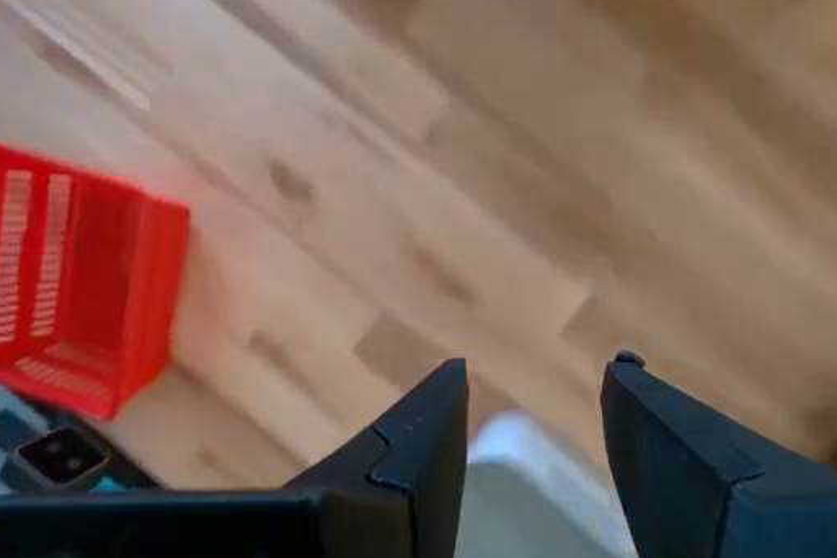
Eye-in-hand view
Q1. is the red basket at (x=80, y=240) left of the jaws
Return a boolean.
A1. true

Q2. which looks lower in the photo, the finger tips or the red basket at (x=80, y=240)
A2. the finger tips

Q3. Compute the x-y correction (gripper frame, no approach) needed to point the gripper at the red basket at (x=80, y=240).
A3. left 11.6 inches / down 1.6 inches

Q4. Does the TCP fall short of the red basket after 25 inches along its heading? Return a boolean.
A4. false

